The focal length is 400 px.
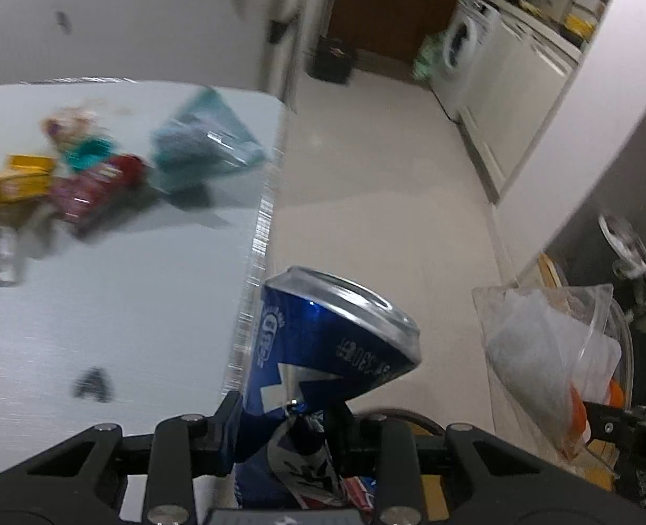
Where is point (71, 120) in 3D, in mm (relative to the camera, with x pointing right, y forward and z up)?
(-260, 337, 160)

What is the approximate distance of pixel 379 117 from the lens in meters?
2.15

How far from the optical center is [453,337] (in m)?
1.27

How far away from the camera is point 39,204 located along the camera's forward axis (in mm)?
305

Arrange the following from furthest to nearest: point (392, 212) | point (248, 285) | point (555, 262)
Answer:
1. point (392, 212)
2. point (555, 262)
3. point (248, 285)

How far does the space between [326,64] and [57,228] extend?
232.4cm

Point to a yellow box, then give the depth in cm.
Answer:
[7, 183], 24.1 cm

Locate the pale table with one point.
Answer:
(20, 346)

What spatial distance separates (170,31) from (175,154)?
81.2cm

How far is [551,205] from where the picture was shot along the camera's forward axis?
4.200 ft

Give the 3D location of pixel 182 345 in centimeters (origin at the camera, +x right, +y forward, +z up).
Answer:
(-9.6, 25.5, -5.6)

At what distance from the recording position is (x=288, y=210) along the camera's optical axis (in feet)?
4.81

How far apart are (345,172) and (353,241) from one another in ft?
1.36

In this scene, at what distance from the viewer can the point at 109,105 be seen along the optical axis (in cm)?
43.1

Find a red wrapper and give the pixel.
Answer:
[94,187]

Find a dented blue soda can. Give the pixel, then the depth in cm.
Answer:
(322,346), 9.2 cm

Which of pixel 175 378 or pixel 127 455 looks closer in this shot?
pixel 127 455

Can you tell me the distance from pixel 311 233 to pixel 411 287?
1.328 feet

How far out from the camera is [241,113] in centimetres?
46.0

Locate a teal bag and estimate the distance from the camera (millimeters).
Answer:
(200,146), 318 millimeters

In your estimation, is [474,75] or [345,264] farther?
[474,75]

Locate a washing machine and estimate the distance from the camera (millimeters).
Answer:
[465, 46], 2101 millimeters

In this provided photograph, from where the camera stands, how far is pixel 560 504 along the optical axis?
5.0 centimetres
